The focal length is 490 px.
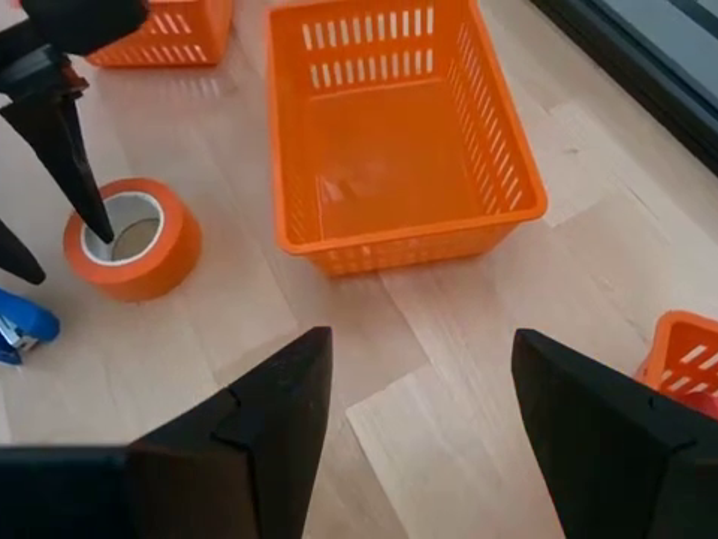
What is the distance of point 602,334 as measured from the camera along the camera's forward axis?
23.0cm

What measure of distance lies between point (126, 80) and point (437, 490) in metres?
0.314

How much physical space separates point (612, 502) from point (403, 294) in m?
0.182

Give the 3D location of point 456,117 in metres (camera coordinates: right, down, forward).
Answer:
(0.059, -0.091, 0.288)

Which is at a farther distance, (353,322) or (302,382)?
(353,322)

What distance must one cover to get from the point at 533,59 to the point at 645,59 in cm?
6.6

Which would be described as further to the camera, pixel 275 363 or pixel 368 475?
pixel 368 475

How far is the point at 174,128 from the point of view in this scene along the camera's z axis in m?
0.307

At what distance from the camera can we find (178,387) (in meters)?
0.237

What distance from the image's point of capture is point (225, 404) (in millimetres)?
71

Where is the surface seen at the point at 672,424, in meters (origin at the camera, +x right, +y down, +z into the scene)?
(0.041, 0.020, 0.062)

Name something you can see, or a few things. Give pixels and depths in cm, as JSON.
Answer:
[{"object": "orange basket", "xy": [392, 135], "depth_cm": 28.9}]

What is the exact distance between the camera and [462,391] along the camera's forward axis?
22.4 centimetres

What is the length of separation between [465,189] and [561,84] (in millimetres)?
103

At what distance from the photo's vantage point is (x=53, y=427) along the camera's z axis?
234 mm

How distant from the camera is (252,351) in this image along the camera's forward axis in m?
0.241

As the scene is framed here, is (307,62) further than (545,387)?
Yes

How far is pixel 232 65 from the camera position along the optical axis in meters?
0.326
